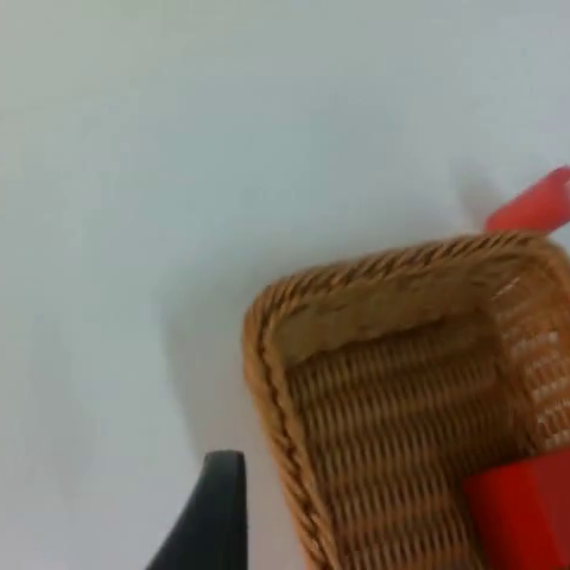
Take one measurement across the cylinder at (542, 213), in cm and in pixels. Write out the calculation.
Real size ~ 3.1 cm
Edges: (526, 189), (554, 230)
Size in pixels = sqrt((554 - 526)**2 + (230 - 189)**2) = 50 px
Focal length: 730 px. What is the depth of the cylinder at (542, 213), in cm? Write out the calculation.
Depth = focal length * real size / size in pixels = 730 * 3.1 / 50 = 45.3 cm
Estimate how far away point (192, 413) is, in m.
0.381
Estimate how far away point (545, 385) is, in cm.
39.8
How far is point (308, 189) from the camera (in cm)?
44.3
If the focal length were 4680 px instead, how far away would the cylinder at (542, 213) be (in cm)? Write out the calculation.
Depth = focal length * real size / size in pixels = 4680 * 3.1 / 50 = 290.2 cm
